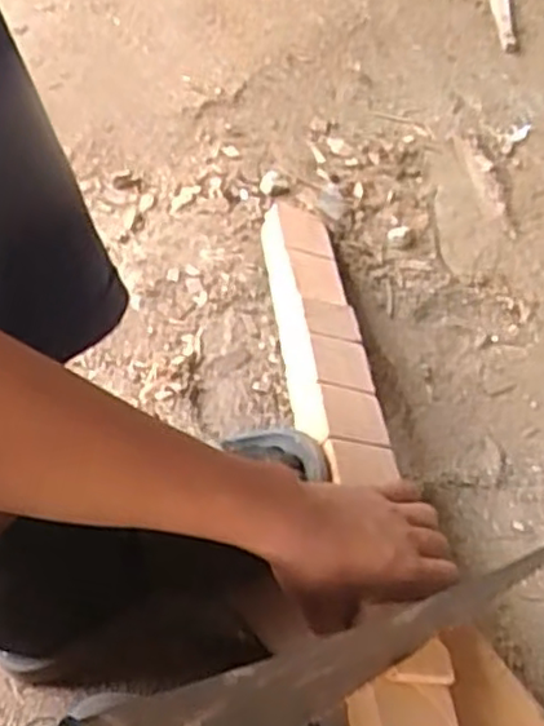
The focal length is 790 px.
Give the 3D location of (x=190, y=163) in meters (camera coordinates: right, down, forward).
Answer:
(-0.085, -0.206, 0.838)

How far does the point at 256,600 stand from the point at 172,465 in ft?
0.656

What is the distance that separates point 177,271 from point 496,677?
1.438 ft

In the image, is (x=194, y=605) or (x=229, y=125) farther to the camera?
(x=229, y=125)

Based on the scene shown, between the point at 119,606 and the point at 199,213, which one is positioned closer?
the point at 119,606

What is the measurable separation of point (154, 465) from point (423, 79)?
68.6 centimetres

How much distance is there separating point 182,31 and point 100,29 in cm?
9.6

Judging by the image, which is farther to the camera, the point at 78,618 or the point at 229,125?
the point at 229,125

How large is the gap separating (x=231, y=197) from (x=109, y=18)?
12.48 inches

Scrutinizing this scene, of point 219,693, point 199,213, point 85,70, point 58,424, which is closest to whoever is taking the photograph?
point 58,424

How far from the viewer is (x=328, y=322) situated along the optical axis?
63.2 centimetres

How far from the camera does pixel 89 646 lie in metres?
0.531

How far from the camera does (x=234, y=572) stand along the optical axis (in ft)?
1.719

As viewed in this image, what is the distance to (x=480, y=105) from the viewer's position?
2.884ft

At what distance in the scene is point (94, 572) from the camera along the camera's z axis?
51.0 centimetres

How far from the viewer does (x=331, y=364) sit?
0.594 metres

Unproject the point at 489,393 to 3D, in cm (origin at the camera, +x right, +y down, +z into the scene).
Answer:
(18.8, 2.7, 69.3)

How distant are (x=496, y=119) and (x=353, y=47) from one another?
0.203 metres

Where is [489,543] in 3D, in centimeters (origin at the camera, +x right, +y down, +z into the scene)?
(16.9, 14.1, 61.5)

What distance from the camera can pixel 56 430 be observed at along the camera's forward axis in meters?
0.319

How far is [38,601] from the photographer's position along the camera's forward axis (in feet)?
1.662

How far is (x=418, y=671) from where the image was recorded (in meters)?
0.437

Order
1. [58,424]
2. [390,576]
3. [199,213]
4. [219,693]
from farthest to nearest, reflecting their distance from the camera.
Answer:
[199,213] → [390,576] → [219,693] → [58,424]
